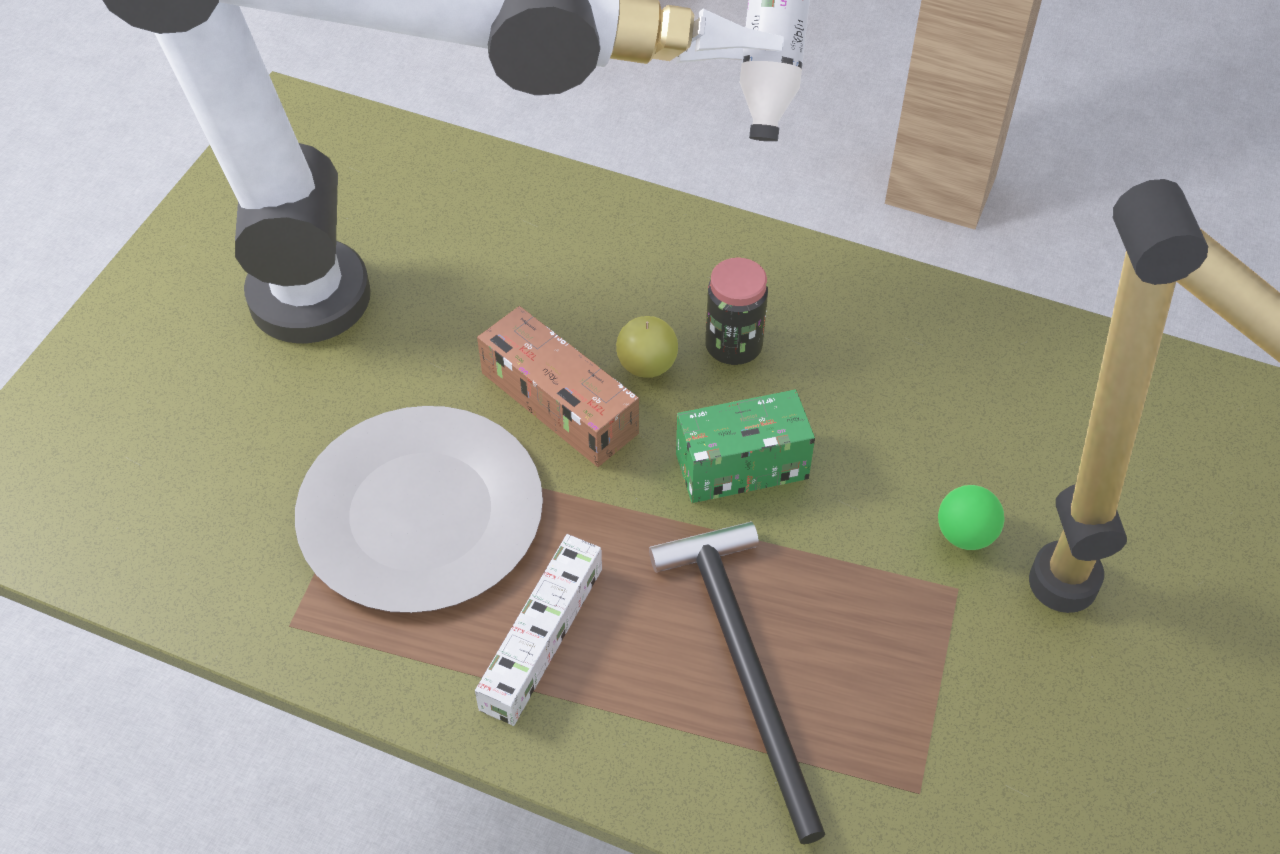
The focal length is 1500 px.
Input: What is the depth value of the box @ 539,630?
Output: 1.45 m.
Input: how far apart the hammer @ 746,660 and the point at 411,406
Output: 0.49 m.
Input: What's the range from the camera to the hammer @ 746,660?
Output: 1.45 m.
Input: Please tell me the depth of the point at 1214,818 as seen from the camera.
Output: 1.38 m.
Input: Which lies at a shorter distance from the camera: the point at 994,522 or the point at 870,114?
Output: The point at 994,522.
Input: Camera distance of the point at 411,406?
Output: 1.67 m.
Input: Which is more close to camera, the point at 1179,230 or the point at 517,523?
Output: The point at 1179,230.
